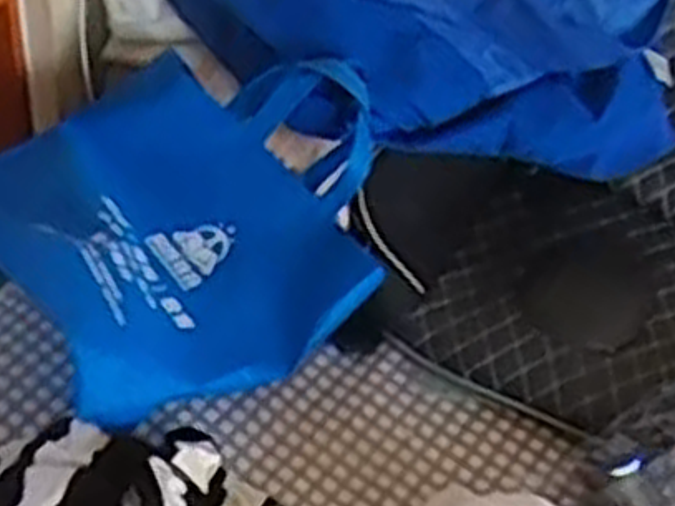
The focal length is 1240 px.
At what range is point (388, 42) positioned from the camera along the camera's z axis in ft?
4.772

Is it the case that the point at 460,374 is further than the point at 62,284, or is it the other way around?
the point at 460,374

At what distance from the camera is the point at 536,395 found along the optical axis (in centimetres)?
130.8

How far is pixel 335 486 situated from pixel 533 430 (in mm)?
217

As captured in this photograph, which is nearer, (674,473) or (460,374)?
(674,473)

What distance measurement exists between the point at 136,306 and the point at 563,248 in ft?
1.673

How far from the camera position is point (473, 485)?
1.254m

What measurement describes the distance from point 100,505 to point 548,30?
0.764m

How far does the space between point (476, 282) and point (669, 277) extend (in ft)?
0.764

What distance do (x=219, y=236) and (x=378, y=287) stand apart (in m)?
0.187

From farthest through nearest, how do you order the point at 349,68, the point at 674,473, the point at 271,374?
the point at 349,68 → the point at 271,374 → the point at 674,473

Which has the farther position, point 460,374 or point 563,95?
point 563,95

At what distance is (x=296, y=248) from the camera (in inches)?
54.34

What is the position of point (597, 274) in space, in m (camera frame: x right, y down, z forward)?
(0.297, 0.025, 1.420)

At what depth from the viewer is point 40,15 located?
152.8 centimetres

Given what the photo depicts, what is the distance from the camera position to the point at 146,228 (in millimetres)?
1369

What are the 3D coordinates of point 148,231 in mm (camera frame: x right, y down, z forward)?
(-209, -23, 1371)

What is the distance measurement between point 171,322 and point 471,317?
32.9 centimetres

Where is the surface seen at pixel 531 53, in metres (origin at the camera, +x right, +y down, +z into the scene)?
(0.227, -0.232, 1.475)

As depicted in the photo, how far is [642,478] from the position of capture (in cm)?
117.4

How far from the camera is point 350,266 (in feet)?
4.500

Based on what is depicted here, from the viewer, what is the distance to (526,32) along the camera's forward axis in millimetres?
1480

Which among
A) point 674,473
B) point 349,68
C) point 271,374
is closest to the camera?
point 674,473
